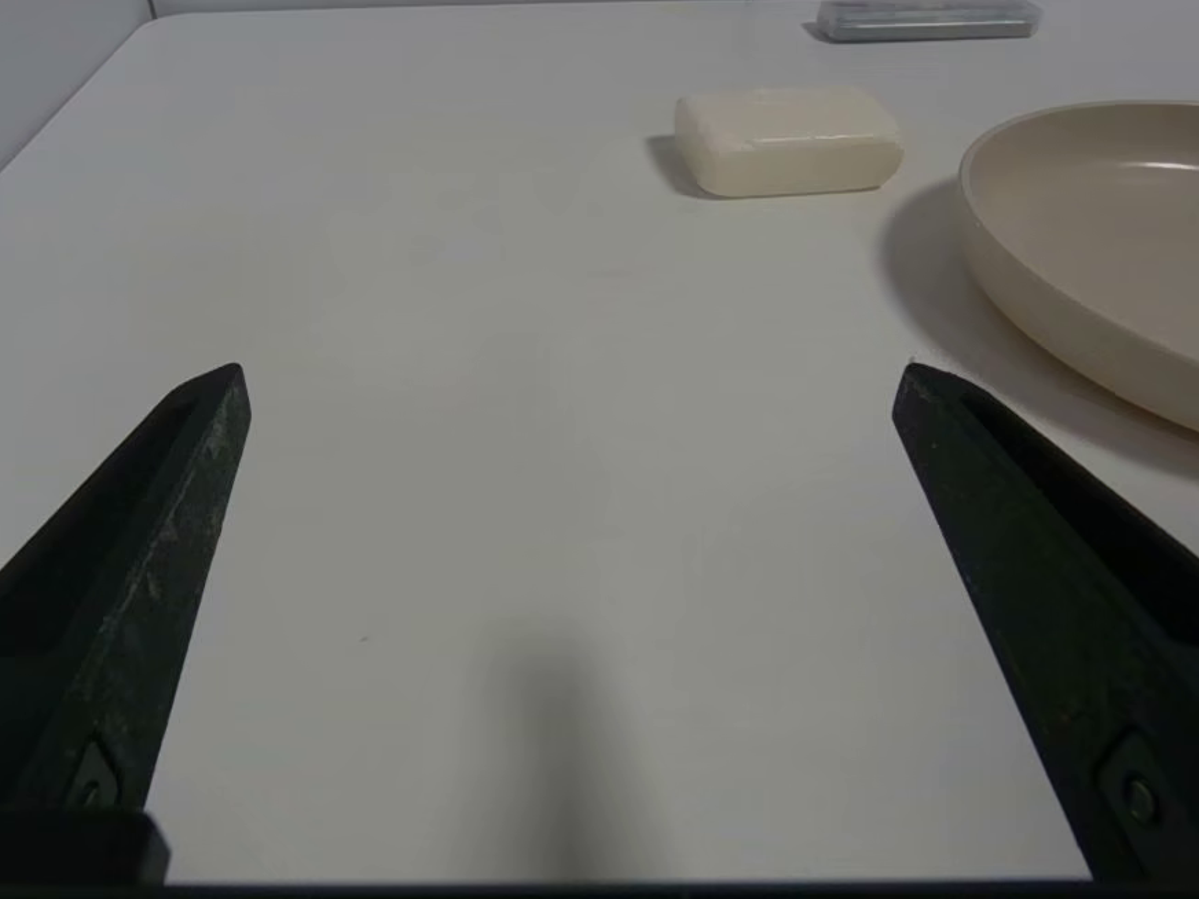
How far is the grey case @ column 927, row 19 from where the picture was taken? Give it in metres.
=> Close to 0.545 metres.
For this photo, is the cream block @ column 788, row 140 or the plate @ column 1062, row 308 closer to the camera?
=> Should be the plate.
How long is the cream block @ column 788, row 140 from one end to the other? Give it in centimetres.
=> Approximately 9.5 centimetres.
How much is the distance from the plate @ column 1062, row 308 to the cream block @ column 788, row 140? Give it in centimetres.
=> Approximately 14.5 centimetres.
